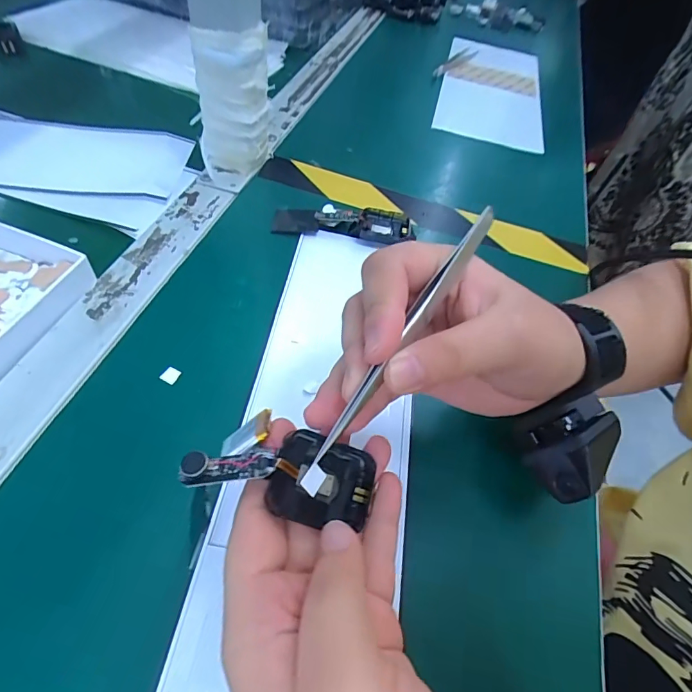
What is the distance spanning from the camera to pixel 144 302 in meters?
0.288

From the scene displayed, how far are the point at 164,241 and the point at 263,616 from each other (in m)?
0.274

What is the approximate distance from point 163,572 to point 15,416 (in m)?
0.116

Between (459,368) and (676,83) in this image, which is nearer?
(459,368)

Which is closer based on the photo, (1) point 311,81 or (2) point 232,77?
(2) point 232,77

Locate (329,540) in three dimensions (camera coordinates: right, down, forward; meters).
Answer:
(-0.006, 0.067, 0.151)

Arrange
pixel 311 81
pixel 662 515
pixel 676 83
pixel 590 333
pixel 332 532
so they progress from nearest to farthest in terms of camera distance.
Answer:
pixel 332 532, pixel 590 333, pixel 662 515, pixel 311 81, pixel 676 83

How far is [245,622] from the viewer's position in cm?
12.9

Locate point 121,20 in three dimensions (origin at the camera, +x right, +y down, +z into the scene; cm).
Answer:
(-27.0, -39.1, 52.4)

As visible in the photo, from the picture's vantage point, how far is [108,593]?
222 mm

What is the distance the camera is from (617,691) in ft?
0.752

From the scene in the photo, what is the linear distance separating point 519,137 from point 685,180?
0.238m

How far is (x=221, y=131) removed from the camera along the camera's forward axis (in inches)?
13.96

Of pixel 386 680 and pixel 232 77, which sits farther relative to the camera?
pixel 232 77

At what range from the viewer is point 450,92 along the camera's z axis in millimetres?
603

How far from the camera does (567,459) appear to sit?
20.5 centimetres

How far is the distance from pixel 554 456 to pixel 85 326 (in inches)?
10.93

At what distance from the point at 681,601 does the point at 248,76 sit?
410mm

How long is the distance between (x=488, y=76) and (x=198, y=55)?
0.424 m

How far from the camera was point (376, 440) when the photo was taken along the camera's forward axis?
19.3cm

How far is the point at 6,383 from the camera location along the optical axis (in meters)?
0.245

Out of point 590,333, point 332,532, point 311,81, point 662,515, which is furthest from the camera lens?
point 311,81

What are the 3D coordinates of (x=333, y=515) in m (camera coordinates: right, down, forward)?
(-0.005, 0.066, 0.171)
